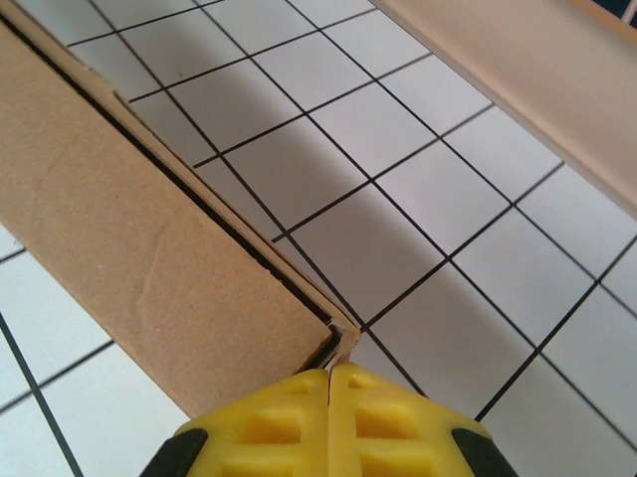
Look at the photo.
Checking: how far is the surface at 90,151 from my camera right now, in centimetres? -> 12.8
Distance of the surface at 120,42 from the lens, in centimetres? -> 40.8
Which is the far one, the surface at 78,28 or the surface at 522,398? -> surface at 78,28
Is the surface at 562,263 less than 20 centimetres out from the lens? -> No.
